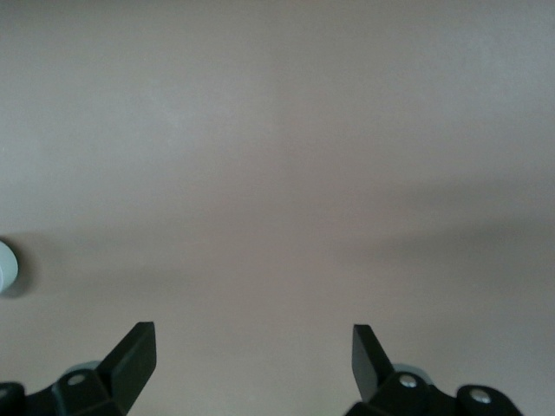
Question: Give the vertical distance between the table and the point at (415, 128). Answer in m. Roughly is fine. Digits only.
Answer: 0.00

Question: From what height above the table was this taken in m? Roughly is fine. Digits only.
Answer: 0.52

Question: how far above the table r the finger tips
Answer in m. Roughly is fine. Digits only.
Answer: 0.38

